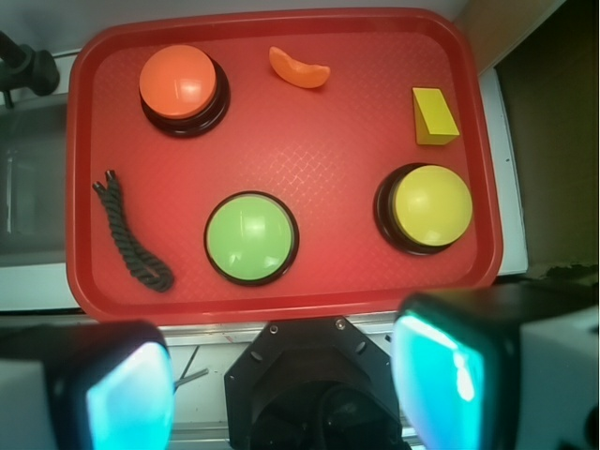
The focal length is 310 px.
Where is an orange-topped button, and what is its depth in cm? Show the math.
Pixel: (181, 84)
Endpoints: (139, 82), (217, 82)
Span in pixels = 217 - 139 = 78 px
Physical span ~ 6.8 cm
Depth = focal length * physical span / span in pixels = 310 * 6.8 / 78 = 27.0 cm
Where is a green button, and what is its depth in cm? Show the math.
Pixel: (249, 236)
Endpoints: (204, 239), (297, 239)
Span in pixels = 297 - 204 = 93 px
Physical span ~ 7.9 cm
Depth = focal length * physical span / span in pixels = 310 * 7.9 / 93 = 26.3 cm
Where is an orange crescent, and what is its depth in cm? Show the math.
Pixel: (301, 68)
Endpoints: (269, 60), (325, 81)
Span in pixels = sqrt((325 - 269)**2 + (81 - 60)**2) = 60 px
Physical span ~ 5.6 cm
Depth = focal length * physical span / span in pixels = 310 * 5.6 / 60 = 28.9 cm
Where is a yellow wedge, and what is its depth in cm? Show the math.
Pixel: (433, 116)
Endpoints: (414, 117), (452, 114)
Span in pixels = sqrt((452 - 414)**2 + (117 - 114)**2) = 38 px
Physical span ~ 3.6 cm
Depth = focal length * physical span / span in pixels = 310 * 3.6 / 38 = 29.4 cm
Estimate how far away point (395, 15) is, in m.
0.292
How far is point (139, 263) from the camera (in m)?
0.265
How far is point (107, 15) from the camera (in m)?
0.281
